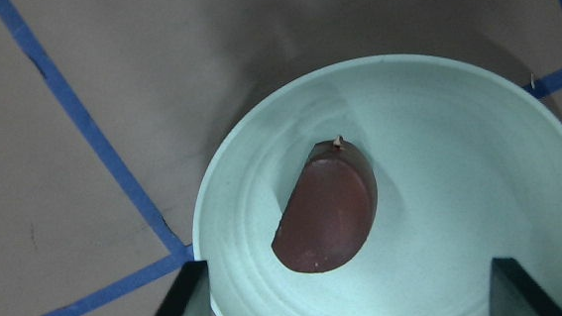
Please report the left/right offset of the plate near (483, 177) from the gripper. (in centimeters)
right by 7.7 cm

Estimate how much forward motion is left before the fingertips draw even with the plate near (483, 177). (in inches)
3.1 in

